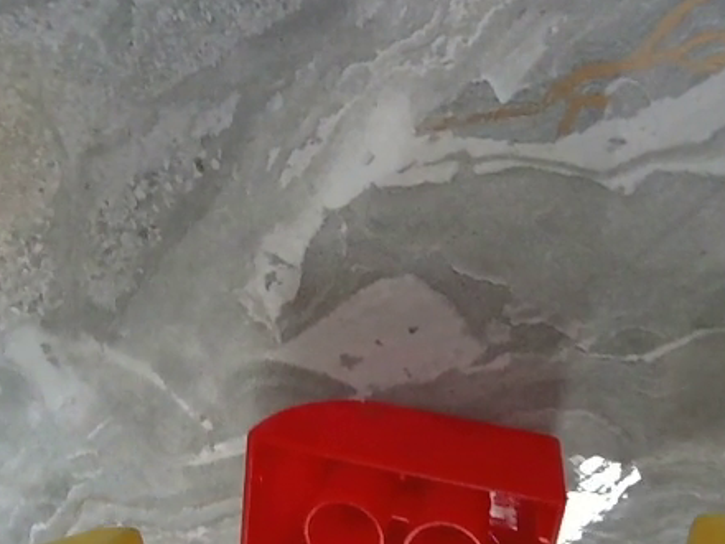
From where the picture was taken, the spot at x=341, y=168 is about 10.8 centimetres away.
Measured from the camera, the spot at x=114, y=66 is 11.3 centimetres away.
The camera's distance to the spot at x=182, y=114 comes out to 11.3 centimetres.
